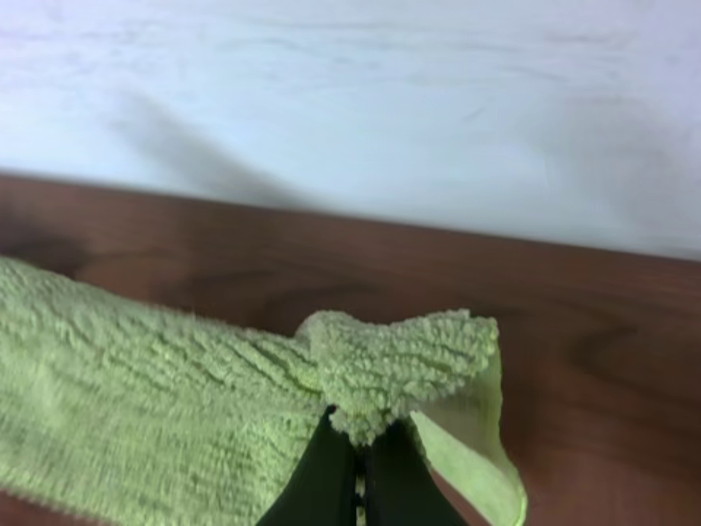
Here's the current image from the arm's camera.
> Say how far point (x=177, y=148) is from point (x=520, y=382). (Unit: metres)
0.370 metres
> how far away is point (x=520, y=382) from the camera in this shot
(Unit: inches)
13.0 inches
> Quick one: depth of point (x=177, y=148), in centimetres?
46.0 centimetres
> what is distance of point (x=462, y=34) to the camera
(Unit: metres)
0.296 metres
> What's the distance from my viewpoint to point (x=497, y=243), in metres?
0.394 metres
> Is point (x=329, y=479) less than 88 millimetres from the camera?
Yes
